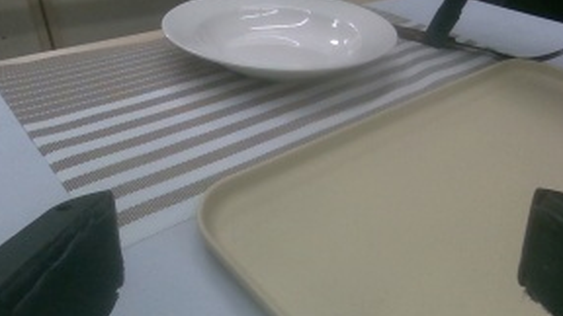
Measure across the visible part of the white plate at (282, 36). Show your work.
True span: about 20.1 cm
Edge pixels: (167, 35), (395, 35)
Apparent span = 395 - 167 = 228 px
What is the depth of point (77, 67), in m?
0.38
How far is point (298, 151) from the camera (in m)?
0.27
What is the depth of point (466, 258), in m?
0.22
